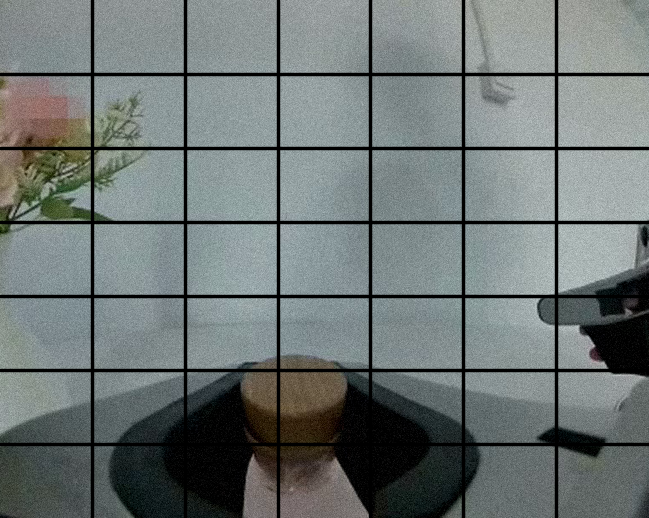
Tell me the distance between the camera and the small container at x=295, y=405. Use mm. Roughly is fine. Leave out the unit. 75
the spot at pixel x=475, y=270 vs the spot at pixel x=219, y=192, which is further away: spot at pixel x=475, y=270
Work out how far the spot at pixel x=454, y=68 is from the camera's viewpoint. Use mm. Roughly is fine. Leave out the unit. 496
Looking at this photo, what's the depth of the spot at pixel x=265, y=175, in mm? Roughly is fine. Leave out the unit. 463
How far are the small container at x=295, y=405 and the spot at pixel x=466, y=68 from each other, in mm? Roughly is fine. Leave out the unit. 752
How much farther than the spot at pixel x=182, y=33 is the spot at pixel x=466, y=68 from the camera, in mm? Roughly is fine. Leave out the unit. 125
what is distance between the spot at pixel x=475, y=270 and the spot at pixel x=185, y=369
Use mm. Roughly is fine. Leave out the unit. 621
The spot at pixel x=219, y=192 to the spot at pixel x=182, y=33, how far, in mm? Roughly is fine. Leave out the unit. 379
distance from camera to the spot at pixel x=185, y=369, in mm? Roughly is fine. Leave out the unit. 311
